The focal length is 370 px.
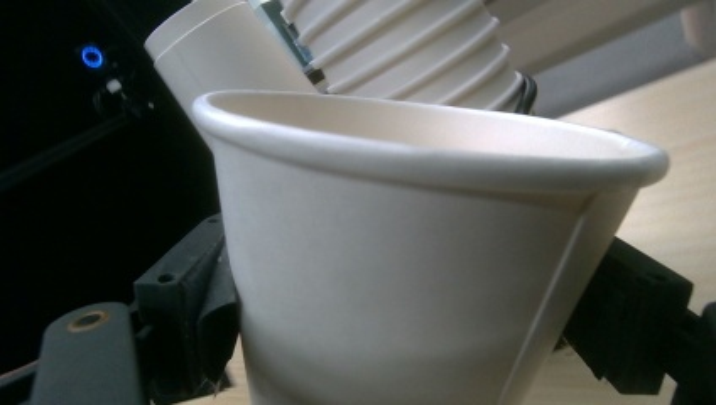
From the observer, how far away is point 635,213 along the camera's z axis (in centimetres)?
24.3

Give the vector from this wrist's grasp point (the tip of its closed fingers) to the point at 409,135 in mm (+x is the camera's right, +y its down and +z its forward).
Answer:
(8, -28, 8)

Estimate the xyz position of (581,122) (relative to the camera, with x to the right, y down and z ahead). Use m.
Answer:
(0.229, -0.082, 0.373)

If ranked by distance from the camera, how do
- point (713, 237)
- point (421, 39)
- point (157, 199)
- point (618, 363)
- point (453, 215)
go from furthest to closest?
point (157, 199)
point (713, 237)
point (421, 39)
point (618, 363)
point (453, 215)

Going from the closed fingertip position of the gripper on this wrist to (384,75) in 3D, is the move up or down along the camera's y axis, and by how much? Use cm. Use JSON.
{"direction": "up", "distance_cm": 6.2}

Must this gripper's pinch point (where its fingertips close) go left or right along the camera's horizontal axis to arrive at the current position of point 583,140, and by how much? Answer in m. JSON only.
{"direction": "right", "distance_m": 0.044}

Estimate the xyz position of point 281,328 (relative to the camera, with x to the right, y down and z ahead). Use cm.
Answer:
(-1.3, 2.1, 6.2)

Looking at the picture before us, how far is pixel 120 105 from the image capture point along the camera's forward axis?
52.46 inches

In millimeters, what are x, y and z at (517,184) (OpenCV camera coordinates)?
(18, -2, 42)

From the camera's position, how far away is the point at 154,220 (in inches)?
54.35

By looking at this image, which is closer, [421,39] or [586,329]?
[586,329]

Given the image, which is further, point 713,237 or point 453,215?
point 713,237

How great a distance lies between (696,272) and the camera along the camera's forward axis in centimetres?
19.0

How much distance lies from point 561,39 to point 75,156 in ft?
5.759

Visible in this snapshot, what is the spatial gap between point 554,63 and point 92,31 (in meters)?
1.689

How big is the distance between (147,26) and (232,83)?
4.991 ft

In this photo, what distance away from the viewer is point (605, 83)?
5.438ft

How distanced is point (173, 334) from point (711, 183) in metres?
0.306

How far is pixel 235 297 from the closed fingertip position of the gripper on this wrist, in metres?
0.055

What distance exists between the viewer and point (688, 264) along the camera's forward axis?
0.196 meters

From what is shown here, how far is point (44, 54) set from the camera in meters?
1.201

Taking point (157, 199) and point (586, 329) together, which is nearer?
point (586, 329)

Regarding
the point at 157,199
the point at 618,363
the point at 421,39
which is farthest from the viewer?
the point at 157,199

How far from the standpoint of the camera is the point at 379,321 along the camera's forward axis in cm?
5.4

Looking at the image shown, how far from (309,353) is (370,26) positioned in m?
0.133

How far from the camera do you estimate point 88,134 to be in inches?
49.45

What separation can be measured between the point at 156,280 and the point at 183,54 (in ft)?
0.556
